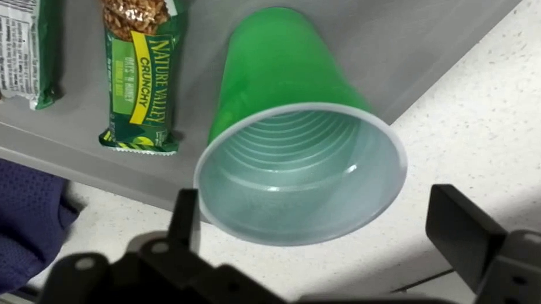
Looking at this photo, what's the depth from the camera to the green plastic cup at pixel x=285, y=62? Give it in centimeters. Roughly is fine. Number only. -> 19
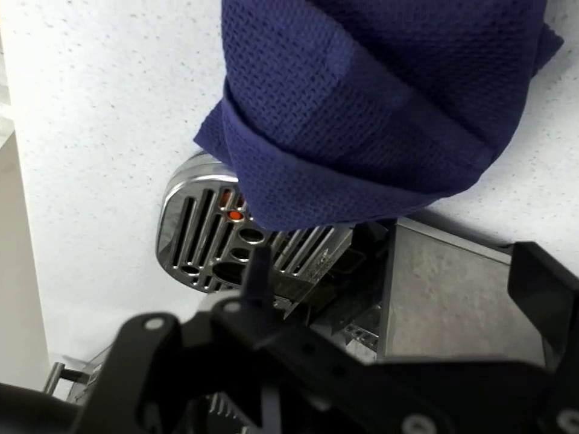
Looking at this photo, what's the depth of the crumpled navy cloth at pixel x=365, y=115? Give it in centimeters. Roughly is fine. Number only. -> 22
